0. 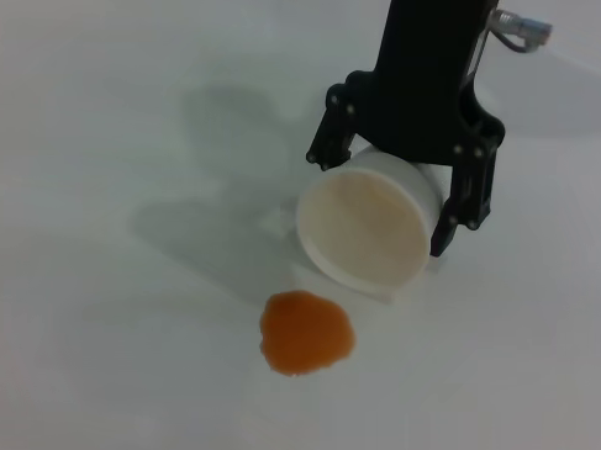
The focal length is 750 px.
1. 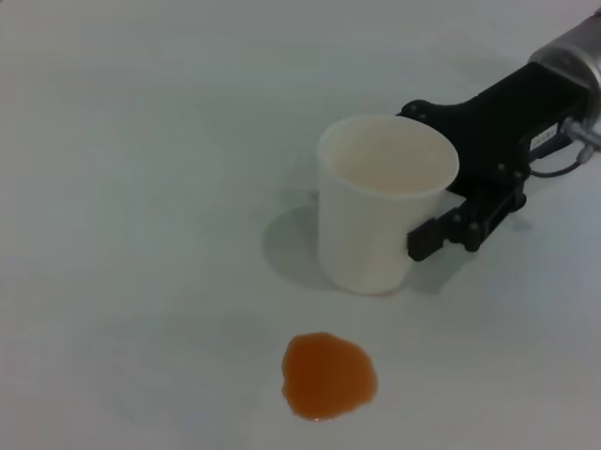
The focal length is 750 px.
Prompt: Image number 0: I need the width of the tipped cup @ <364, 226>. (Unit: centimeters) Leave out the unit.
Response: 7.3

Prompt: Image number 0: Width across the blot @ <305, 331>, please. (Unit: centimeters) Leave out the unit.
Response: 4.8

